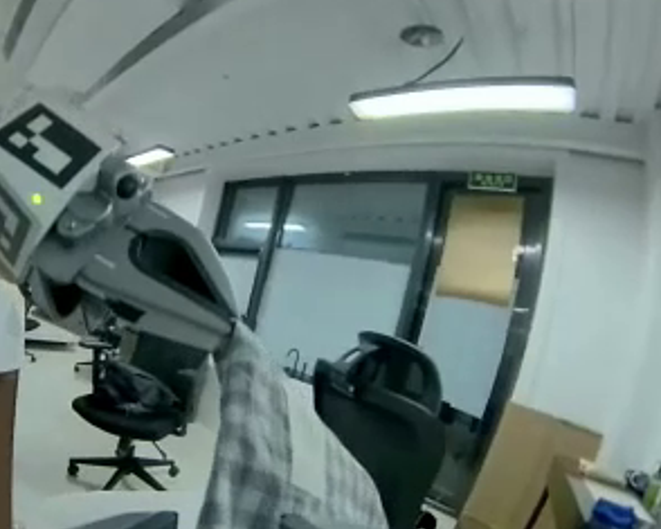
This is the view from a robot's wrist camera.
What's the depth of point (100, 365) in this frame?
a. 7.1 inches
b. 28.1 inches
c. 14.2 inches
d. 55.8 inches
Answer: d
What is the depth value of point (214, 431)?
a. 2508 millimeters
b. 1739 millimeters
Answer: a
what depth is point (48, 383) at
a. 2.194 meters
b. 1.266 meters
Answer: a
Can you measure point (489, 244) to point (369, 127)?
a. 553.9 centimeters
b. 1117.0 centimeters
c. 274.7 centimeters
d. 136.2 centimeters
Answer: d
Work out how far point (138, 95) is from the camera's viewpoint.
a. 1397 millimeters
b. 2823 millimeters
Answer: b
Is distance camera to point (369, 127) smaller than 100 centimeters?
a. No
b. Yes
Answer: a
